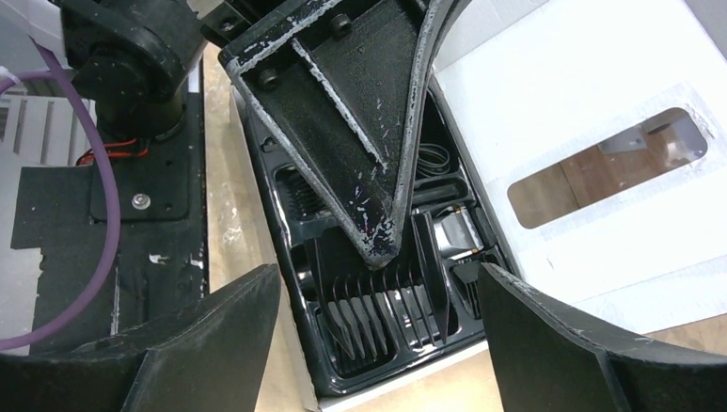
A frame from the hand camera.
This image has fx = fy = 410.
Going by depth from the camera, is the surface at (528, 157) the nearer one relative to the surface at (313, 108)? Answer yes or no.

no

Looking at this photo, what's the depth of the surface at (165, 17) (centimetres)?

25.9 cm

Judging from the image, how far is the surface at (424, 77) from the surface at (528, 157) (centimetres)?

26.7 cm

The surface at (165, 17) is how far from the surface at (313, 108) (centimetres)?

18.5 cm

